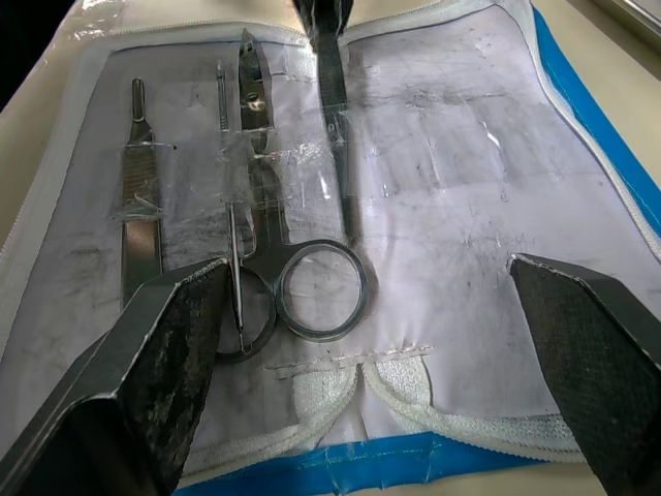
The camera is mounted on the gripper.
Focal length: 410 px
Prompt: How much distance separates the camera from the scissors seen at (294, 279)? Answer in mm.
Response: 101 millimetres

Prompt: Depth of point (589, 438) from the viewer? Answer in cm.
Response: 6.9 centimetres

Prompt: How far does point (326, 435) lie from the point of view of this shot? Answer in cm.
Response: 8.2 centimetres

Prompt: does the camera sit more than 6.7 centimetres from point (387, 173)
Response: Yes

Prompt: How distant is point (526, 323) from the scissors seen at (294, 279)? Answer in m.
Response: 0.056 metres

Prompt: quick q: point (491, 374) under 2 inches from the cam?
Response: No

